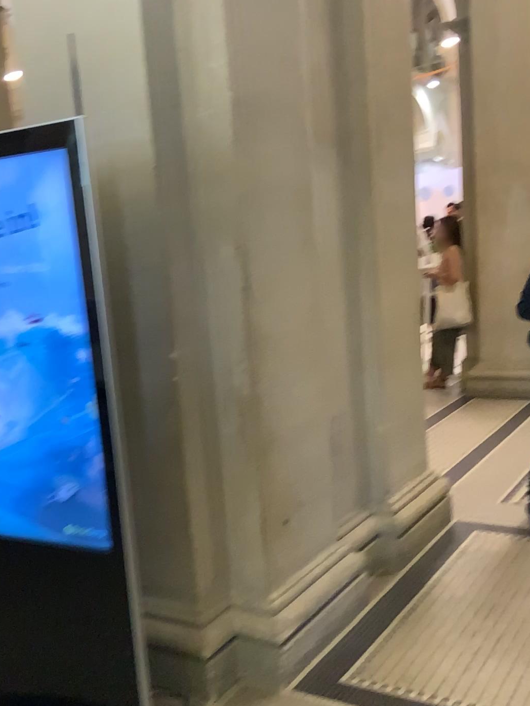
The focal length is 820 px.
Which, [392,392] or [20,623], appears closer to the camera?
[20,623]

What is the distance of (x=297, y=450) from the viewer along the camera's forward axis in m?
2.97

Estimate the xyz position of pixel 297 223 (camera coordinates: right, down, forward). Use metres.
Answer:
(0.11, -0.46, 2.99)

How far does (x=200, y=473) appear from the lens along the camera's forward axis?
273cm

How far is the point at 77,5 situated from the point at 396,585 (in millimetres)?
2487

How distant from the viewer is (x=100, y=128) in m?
2.57

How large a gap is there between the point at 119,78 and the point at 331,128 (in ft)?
3.49

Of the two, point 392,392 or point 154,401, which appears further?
point 392,392

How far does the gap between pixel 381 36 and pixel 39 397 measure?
2264 mm

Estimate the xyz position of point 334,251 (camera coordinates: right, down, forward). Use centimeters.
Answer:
(28, -41, 335)

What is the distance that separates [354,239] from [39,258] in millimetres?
1673

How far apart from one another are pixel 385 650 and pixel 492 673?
1.25 feet

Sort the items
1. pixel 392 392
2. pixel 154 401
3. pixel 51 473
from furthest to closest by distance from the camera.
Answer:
pixel 392 392, pixel 154 401, pixel 51 473

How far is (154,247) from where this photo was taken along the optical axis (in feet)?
8.52

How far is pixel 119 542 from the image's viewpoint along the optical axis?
7.44ft

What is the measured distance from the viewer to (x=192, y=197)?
8.72 feet

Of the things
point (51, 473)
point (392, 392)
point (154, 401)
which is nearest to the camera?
point (51, 473)

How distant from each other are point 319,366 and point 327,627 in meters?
0.98

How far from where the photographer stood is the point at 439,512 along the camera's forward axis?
4.07m

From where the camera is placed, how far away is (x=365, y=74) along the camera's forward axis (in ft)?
11.6

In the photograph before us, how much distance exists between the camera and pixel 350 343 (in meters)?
3.58

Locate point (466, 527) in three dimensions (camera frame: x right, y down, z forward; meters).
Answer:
(0.99, 0.87, 4.07)
